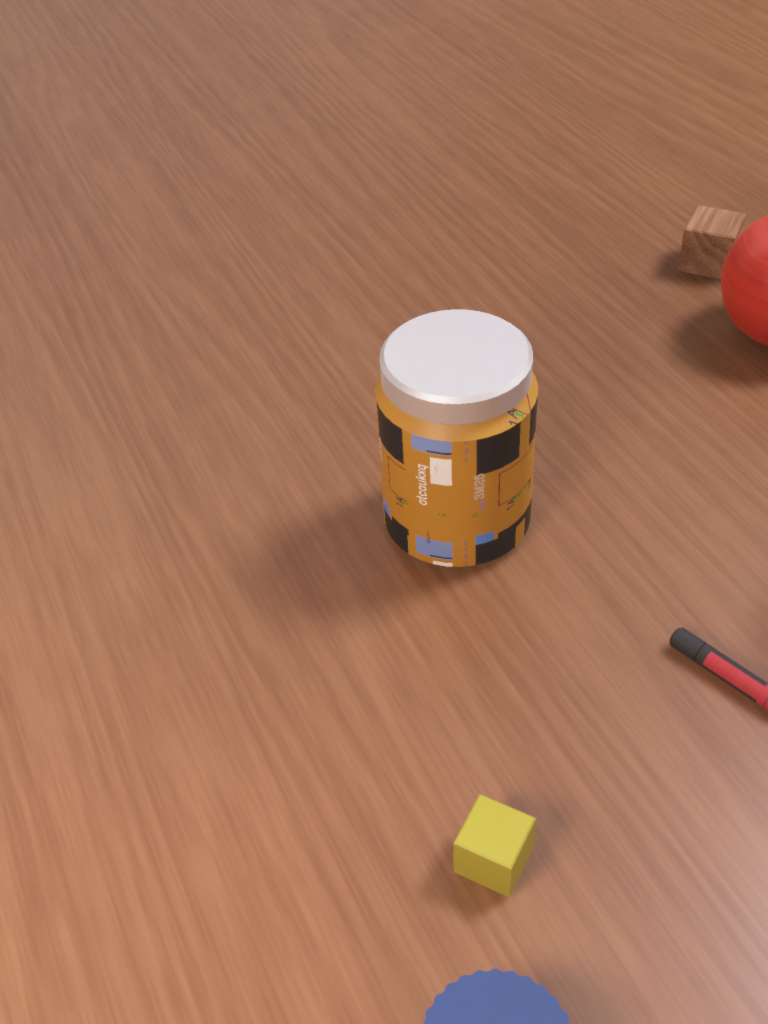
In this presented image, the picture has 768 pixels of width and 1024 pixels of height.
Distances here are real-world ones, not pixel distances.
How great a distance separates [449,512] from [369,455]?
0.340ft

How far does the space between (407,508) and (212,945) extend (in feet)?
0.668

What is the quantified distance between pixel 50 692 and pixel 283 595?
0.369 feet

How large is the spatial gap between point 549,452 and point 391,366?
14.2 cm

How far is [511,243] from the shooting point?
0.736 m

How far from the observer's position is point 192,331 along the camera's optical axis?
0.685 metres

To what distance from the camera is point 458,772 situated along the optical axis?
0.458 metres

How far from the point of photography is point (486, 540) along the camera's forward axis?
520 mm

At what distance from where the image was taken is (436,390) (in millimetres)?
468

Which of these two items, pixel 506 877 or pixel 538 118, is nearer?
pixel 506 877

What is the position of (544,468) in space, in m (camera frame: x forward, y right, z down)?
(0.583, 0.083, -0.022)

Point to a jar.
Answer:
(456, 436)

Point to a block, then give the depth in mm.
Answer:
(494, 845), 409 mm

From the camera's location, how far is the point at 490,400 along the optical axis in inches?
18.35

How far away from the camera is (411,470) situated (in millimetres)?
496

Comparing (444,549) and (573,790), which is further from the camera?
(444,549)

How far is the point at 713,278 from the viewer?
697 millimetres

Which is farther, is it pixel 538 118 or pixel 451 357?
pixel 538 118

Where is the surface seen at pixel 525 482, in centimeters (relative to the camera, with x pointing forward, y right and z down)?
(51.4, 6.4, -1.3)
